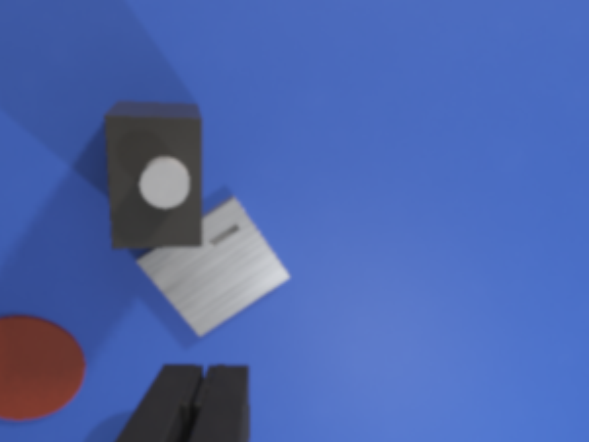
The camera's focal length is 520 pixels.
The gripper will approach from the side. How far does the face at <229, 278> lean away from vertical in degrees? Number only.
90
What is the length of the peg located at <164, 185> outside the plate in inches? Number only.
0.5
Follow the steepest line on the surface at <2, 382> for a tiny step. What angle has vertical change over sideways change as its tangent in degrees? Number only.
0
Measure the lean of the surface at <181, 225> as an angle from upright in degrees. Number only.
90
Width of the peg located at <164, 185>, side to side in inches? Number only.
1.1
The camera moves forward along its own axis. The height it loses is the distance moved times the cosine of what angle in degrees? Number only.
22
